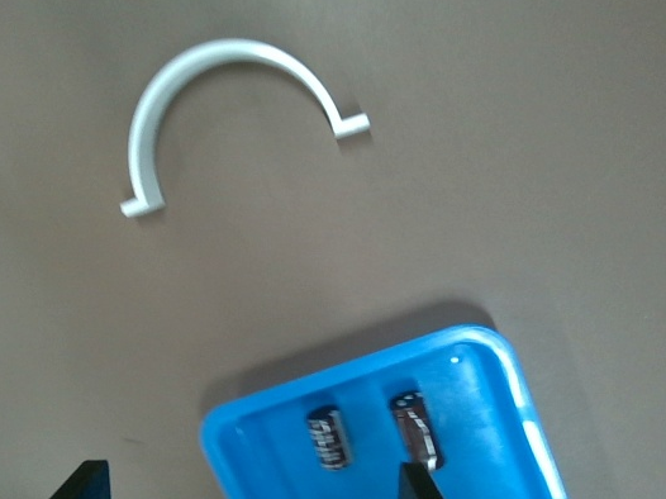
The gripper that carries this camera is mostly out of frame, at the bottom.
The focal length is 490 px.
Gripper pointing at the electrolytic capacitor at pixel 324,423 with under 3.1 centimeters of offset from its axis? no
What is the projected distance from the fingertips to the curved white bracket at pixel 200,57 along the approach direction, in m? 0.203
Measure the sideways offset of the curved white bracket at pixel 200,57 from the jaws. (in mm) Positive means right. -50
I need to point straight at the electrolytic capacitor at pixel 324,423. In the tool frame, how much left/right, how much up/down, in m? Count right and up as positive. (0.042, -0.056)
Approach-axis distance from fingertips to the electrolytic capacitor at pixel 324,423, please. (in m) 0.230
